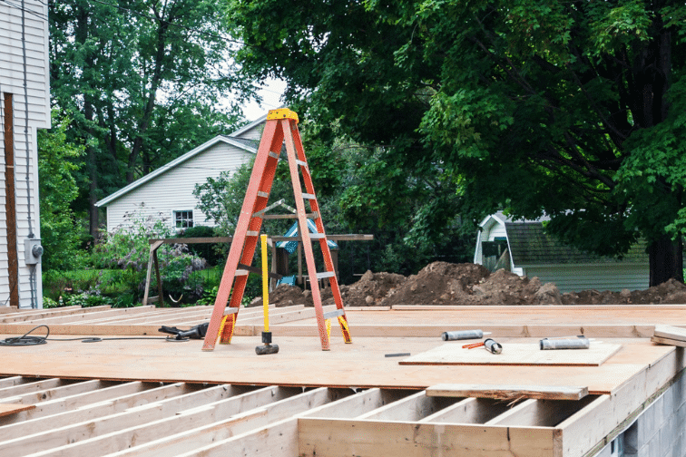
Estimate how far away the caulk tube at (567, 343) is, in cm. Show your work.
Endpoints: (539, 344), (589, 342)
Actual span ~ 32.4 cm
Span in pixels = sqrt((589 - 539)**2 + (344 - 342)**2) = 50 px
Focal length ~ 910 px
Depth = focal length * actual span / span in pixels = 910 * 32.4 / 50 = 589.7 cm
